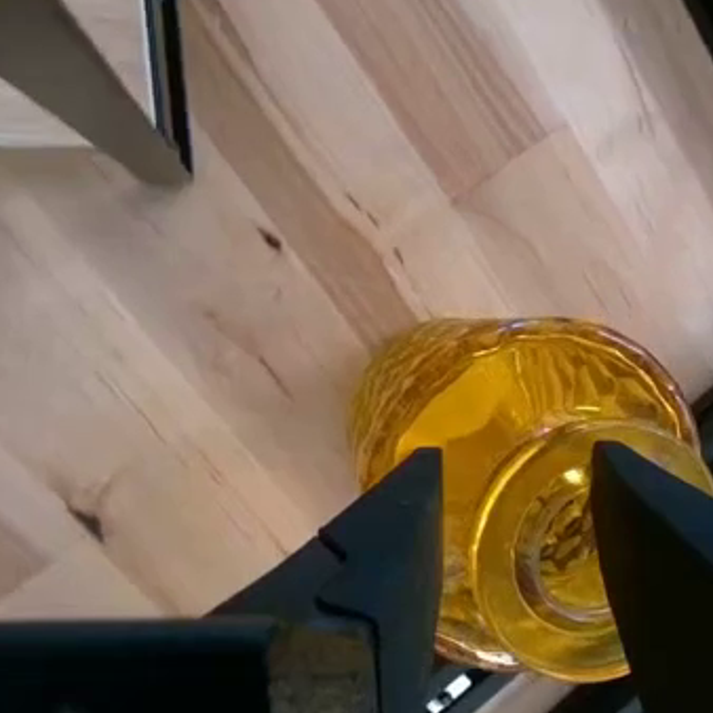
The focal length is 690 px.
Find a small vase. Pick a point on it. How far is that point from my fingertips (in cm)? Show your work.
Where the fingertips would meet: at (527, 475), depth ≈ 10.9 cm
Small vase: at (524, 513), depth ≈ 11.0 cm
Ahead = object depth − fingertip depth = 11.0 − 10.9 = 0.1 cm
Right of the fingertips ≈ 0.0 cm
Down from the fingertips ≈ 0.6 cm
Distance = √(ahead² + right² + down²) = √(0.1² + 0.0² + 0.6²) = 0.6 cm
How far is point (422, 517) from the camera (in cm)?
8.0
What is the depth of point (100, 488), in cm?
18.3
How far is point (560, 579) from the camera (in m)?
0.113
